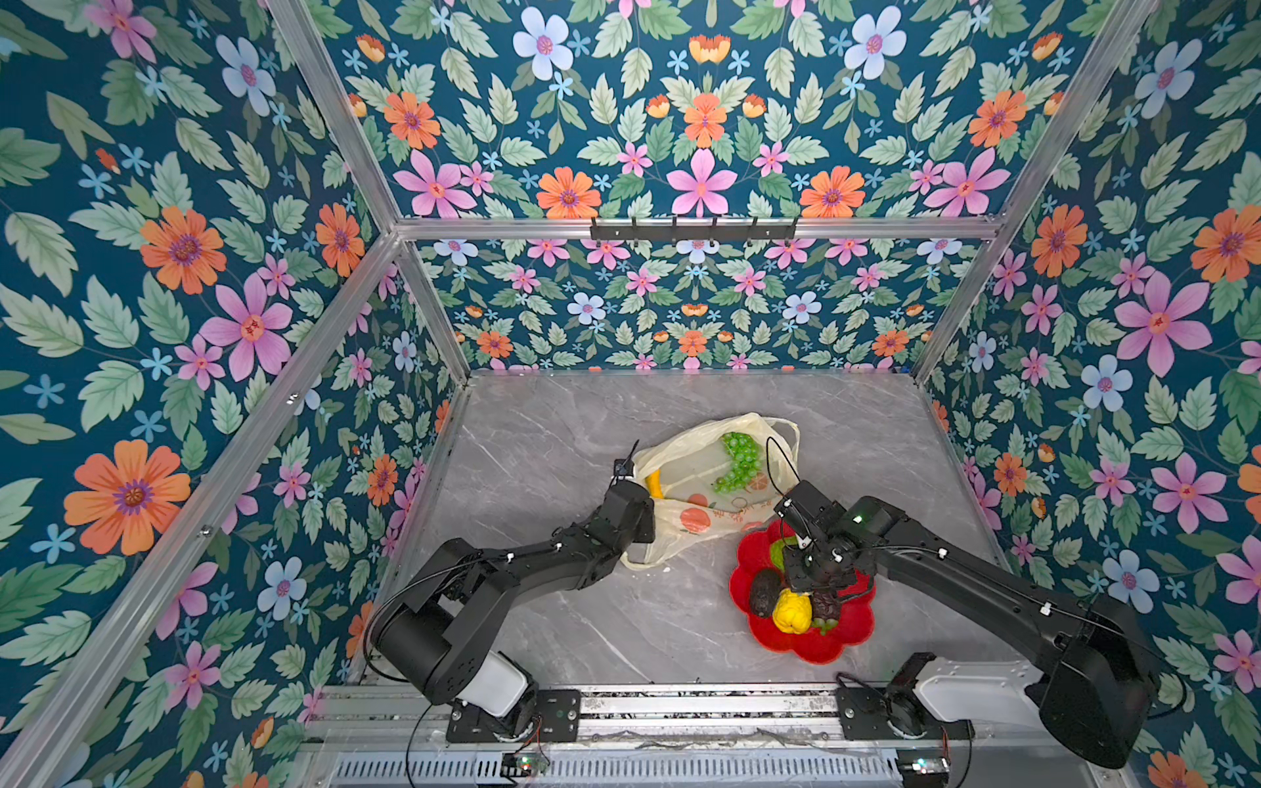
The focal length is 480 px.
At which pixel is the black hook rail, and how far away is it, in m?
(672, 234), 0.937 m
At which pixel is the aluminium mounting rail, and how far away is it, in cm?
(651, 722), 75.7 cm
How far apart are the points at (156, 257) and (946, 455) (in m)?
1.379
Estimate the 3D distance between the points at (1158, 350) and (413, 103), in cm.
118.8
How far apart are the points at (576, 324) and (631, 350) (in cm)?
15.3
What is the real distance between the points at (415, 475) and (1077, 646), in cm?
113.5
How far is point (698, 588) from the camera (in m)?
0.891
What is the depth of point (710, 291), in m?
1.087
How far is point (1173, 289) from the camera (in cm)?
64.8
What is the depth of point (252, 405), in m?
0.656
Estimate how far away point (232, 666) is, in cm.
62.8
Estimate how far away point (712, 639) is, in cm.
83.6
